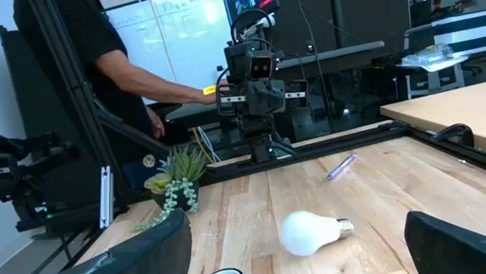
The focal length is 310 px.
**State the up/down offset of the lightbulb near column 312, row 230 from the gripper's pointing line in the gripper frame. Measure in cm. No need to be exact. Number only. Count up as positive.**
-15

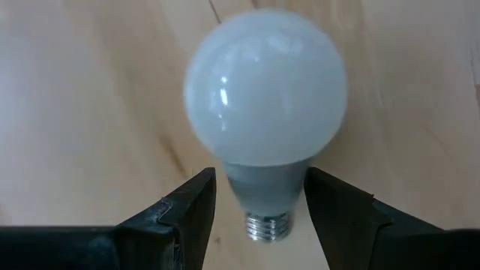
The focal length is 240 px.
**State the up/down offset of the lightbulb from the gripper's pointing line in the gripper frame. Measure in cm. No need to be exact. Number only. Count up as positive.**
4

